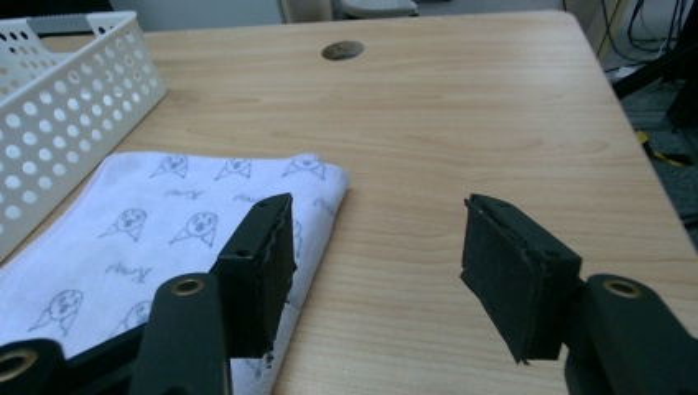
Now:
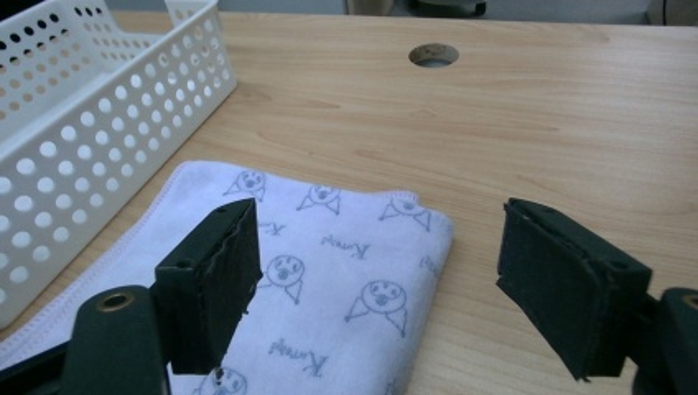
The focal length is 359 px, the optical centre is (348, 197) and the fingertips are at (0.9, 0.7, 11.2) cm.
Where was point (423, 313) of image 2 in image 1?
[318, 241]
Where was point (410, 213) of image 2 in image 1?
[308, 167]
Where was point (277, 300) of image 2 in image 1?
[194, 246]
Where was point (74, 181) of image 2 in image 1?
[5, 179]
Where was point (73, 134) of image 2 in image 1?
[0, 134]
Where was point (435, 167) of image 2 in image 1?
[339, 136]
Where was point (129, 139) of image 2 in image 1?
[58, 140]
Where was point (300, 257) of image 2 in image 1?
[214, 212]
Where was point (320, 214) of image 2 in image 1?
[233, 180]
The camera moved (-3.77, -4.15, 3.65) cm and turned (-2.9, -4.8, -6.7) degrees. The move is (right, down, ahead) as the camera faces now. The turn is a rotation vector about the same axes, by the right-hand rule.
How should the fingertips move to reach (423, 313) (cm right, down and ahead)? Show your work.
Same point in image 1: (318, 241)
Lens distortion: small
Corrected for the turn = (318, 241) rotated by (2.9, 4.8, 6.7) degrees = (344, 221)
Shift in y = 221 - 313 = -92 px
Pixels from centre = 221 - 197 = 24 px
Depth = (focal length · move down - pixels from centre · move ahead) / shift = (359 · (-4.15) - 24 · 3.65) / (-92) = (-1489.85 - 87.6) / (-92) = -1577.45 / (-92) = 17.1 cm
Right of the camera = (x - centre x) · depth / focal length = (423 - 348) · 17.1 / 359 = 3.6 cm
Down from the camera = (y - centre y) · depth / focal length = (313 - 197) · 17.1 / 359 = 5.5 cm
From the fingertips = (right, down, depth) - fingertips = (3.6, 5.5, 17.1) - (0.9, 0.7, 11.2) = (2.7, 4.8, 5.9) cm
Between the fingers? no
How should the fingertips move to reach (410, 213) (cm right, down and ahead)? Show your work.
Same point in image 1: (308, 167)
Lens distortion: small
Corrected for the turn = (308, 167) rotated by (2.9, 4.8, 6.7) degrees = (343, 146)
Shift in x = 343 - 410 = -67 px
Pixels from centre = 343 - 348 = -5 px
Depth = (focal length · move right - pixels from centre · move ahead) / shift = (359 · (-3.77) - (-5) · 3.65) / (-67) = (-1353.43 - (-18.25)) / (-67) = -1335.18 / (-67) = 19.9 cm
Right of the camera = (x - centre x) · depth / focal length = (410 - 348) · 19.9 / 359 = 3.4 cm
Down from the camera = (y - centre y) · depth / focal length = (213 - 197) · 19.9 / 359 = 0.9 cm
From the fingertips = (right, down, depth) - fingertips = (3.4, 0.9, 19.9) - (0.9, 0.7, 11.2) = (2.5, 0.2, 8.7) cm
Between the fingers? no
